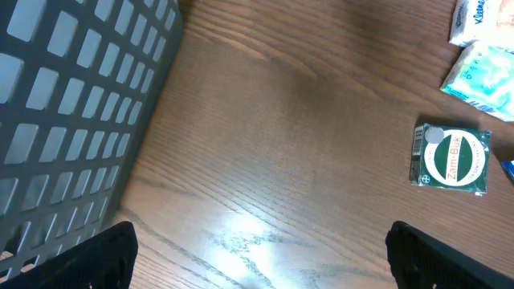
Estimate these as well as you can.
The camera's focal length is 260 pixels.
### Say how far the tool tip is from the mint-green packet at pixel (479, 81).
around 28.4 centimetres

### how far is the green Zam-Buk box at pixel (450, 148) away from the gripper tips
around 25.2 centimetres

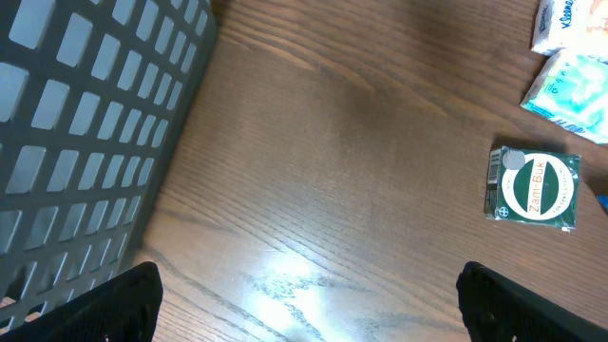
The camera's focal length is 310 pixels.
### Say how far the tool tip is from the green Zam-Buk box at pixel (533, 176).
around 25.2 centimetres

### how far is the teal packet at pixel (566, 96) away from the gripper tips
around 28.5 centimetres

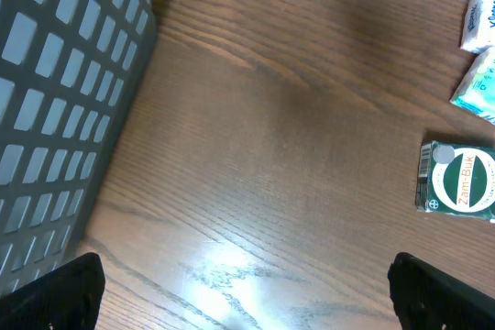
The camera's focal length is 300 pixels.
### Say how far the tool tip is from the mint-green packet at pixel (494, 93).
around 28.4 centimetres

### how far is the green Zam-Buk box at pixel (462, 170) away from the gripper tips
around 25.2 centimetres

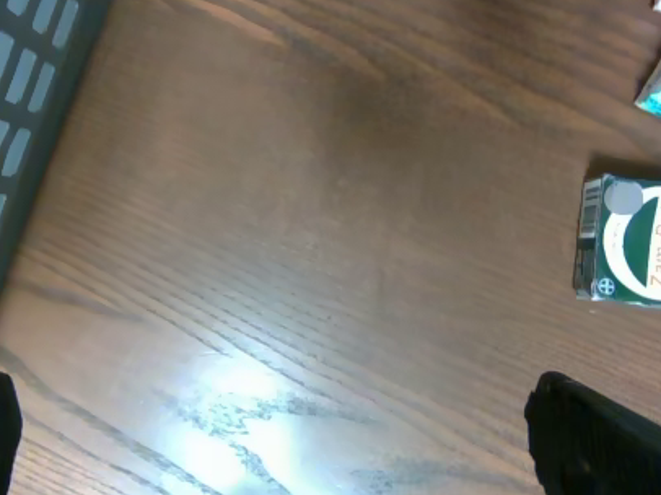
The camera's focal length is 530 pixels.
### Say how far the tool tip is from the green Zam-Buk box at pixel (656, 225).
around 25.2 centimetres

